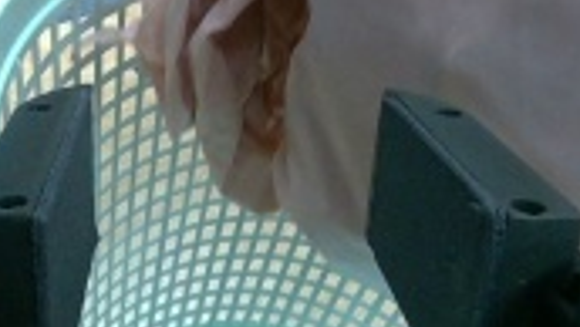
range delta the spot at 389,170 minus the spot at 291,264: -19 cm
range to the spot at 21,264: 7 cm
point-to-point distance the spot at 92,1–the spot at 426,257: 14 cm
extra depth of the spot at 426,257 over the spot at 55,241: 2 cm
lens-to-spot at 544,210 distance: 8 cm
